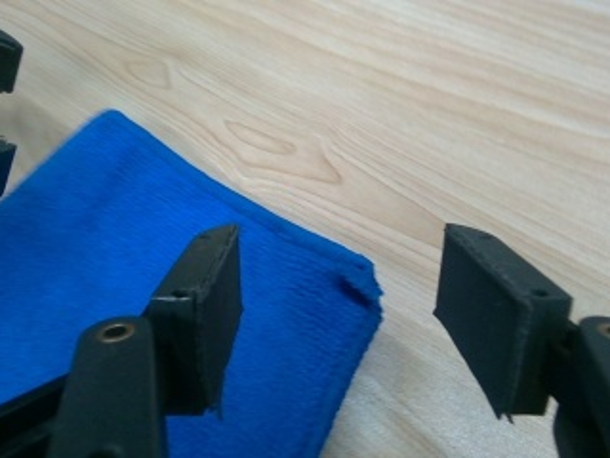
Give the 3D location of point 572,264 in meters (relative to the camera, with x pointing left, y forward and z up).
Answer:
(-0.098, 0.150, -0.013)

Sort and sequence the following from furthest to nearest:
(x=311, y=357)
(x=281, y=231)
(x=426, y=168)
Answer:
(x=426, y=168) → (x=281, y=231) → (x=311, y=357)

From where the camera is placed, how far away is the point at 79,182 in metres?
0.161

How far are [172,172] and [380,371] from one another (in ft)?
0.350

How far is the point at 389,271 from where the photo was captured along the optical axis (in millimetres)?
152

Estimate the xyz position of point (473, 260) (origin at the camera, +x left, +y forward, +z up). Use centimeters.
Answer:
(-3.4, 8.4, -0.6)

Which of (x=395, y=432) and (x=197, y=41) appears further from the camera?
(x=197, y=41)

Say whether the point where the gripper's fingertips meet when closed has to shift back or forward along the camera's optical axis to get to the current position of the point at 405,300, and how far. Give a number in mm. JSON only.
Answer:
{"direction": "forward", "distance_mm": 35}

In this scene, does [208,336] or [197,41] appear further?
[197,41]

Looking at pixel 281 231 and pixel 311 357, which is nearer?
pixel 311 357

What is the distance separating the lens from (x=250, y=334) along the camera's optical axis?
0.397 feet

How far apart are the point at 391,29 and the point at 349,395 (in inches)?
7.07

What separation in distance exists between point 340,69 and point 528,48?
9.4 cm

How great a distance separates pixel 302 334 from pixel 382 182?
80 mm

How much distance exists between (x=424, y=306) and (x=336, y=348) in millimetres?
46

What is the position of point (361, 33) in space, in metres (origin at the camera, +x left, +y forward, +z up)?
(-0.029, 0.214, 0.101)

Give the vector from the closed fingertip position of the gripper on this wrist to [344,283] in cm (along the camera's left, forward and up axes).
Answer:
(-0.2, 0.8, -0.9)

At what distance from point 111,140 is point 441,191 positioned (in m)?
0.136

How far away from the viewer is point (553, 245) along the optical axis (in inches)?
6.07

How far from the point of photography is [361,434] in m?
0.128

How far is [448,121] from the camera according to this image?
184mm

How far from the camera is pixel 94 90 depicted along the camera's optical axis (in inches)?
8.00

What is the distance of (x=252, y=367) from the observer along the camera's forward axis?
0.376ft

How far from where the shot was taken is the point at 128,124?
0.171m

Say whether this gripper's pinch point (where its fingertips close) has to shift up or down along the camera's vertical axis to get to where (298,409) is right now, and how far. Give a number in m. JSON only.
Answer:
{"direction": "down", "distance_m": 0.040}

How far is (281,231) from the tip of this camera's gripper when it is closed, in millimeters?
32

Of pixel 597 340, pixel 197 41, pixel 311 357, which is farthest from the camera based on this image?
pixel 197 41
